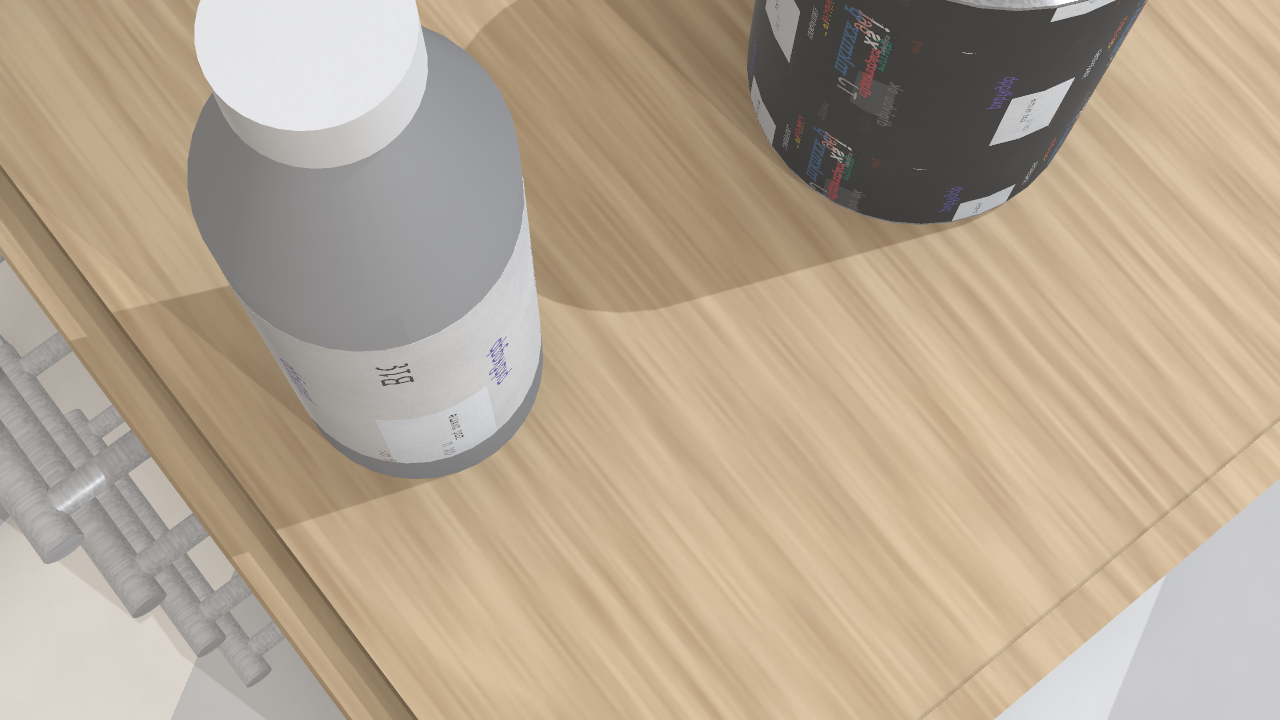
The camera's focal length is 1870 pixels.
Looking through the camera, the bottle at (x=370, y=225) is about 27.3 cm away.
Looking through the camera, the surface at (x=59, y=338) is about 62.1 cm away.
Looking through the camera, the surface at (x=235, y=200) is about 27.7 cm away.
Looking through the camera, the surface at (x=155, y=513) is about 69.2 cm away.
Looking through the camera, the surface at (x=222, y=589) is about 59.8 cm away.
